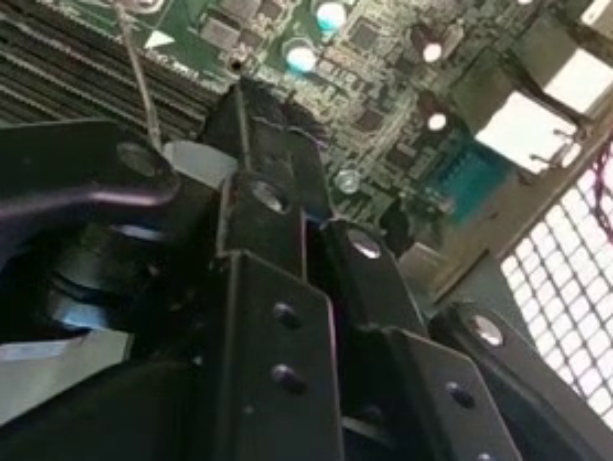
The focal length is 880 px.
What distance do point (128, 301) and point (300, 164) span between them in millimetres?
43

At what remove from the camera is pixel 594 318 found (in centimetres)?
21.2

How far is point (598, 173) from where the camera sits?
0.762 feet

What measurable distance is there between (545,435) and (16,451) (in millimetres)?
64

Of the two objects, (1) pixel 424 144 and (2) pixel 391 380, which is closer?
(2) pixel 391 380

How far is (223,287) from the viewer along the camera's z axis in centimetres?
9.5

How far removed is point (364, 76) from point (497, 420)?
0.173 m

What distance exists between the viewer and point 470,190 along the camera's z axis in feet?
0.882

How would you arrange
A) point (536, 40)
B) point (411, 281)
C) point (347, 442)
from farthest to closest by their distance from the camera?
point (411, 281) → point (536, 40) → point (347, 442)

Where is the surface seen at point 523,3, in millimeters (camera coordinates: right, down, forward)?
(56, -60, 234)

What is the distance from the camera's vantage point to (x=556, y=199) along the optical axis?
0.243 m

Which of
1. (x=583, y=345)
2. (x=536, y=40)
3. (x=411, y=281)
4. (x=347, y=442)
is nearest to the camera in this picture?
(x=347, y=442)

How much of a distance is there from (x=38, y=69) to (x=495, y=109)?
0.126 meters

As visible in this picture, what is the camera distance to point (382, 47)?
0.250 meters

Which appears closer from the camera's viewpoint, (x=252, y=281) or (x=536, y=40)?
(x=252, y=281)

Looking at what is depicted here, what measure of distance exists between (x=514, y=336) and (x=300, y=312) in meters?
0.041

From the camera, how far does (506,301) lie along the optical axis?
0.795 feet

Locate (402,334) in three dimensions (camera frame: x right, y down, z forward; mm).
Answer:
(11, 12, 103)

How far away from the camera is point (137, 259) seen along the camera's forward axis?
0.108 meters

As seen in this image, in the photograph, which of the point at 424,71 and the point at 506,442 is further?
the point at 424,71

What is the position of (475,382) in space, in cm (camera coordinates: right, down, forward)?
(1.8, 1.7, 10.0)

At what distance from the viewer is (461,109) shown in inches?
9.88

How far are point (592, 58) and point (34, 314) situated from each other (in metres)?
0.171
